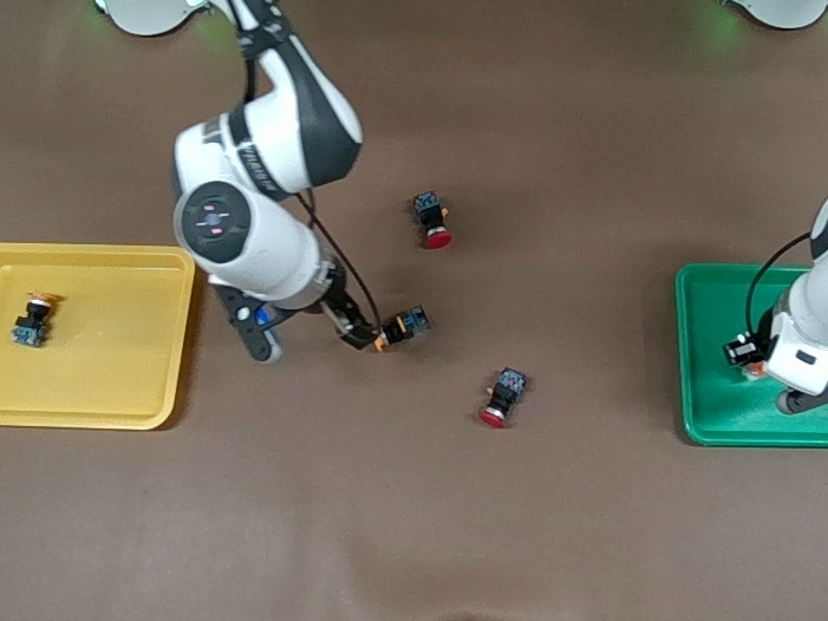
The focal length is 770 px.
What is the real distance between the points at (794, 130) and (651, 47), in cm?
26.1
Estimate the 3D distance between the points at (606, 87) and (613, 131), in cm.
8.1
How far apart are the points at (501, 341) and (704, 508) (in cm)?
34.5
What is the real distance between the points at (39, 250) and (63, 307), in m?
0.092
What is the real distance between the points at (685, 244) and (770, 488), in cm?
35.5
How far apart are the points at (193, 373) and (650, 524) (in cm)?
65.5
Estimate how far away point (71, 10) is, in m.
1.295
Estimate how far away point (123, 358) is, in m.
1.088
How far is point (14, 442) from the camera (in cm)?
105.1
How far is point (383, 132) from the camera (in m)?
1.209
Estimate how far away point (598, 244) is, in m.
1.135
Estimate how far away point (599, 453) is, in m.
1.030
